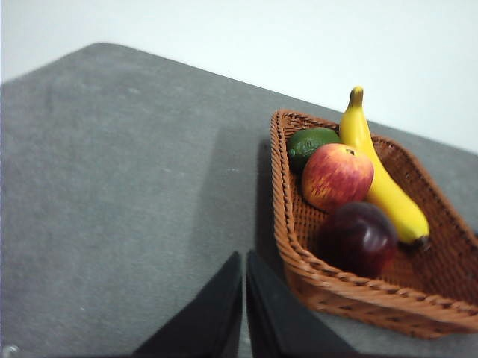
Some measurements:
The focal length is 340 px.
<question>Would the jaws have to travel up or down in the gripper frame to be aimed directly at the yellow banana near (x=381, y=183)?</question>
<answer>down</answer>
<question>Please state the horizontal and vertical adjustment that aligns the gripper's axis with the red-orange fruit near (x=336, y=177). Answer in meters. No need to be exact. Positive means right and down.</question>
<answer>(0.09, 0.04)</answer>
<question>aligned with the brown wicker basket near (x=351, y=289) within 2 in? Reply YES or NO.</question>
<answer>NO.</answer>
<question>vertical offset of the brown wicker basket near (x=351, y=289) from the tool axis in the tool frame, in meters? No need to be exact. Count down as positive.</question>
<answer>0.07</answer>
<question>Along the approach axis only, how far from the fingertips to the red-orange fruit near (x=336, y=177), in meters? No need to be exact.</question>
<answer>0.21</answer>
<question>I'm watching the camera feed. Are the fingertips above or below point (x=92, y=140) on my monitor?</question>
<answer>Below.</answer>
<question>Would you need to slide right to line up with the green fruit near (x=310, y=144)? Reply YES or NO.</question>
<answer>YES.</answer>
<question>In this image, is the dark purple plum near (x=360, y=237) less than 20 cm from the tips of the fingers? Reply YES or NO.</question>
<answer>YES.</answer>
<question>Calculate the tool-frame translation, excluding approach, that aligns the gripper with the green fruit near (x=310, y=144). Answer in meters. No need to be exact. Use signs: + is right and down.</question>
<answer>(0.07, 0.03)</answer>
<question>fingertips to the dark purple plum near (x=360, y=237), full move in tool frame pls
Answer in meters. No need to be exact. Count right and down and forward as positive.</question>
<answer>(0.09, 0.06, 0.13)</answer>
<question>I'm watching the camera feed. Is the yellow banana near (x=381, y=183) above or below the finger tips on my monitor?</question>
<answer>Above.</answer>
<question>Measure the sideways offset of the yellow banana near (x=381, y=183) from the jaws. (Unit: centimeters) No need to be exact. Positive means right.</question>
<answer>15</answer>
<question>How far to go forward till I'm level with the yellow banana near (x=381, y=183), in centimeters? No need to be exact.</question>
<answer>25</answer>
